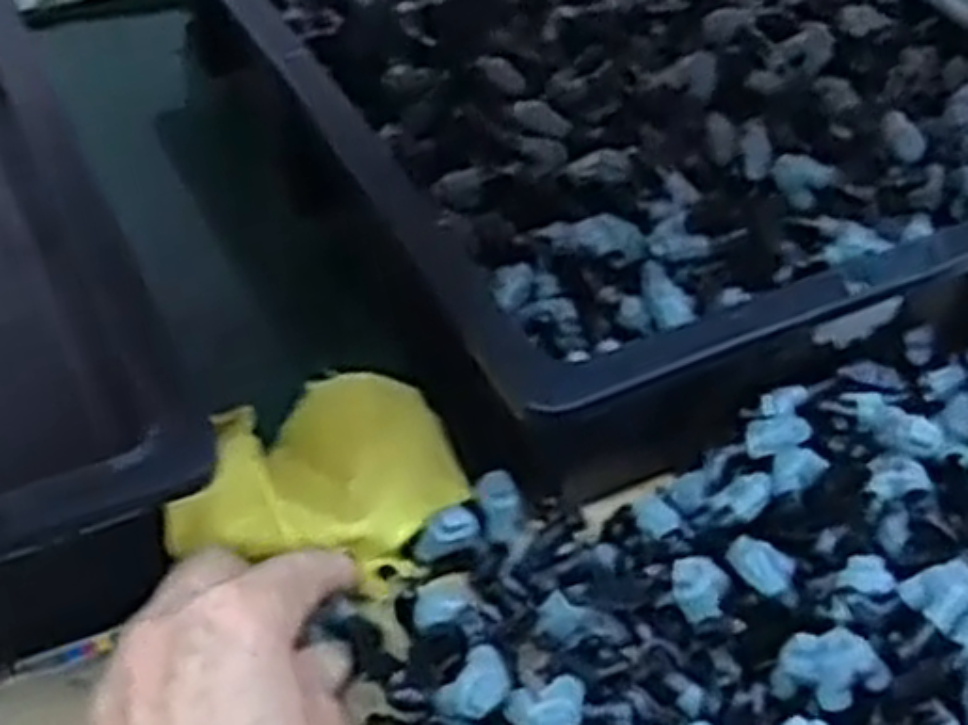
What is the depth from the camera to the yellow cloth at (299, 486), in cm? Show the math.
Opposite edges: (172, 501), (463, 501)
Physical size parallel to the image plane ≈ 10.4 cm
Size in pixels = 463 - 172 = 291 px
Focal length ≈ 1360 px
Depth = focal length × physical size / size in pixels = 1360 × 10.4 / 291 = 48.6 cm
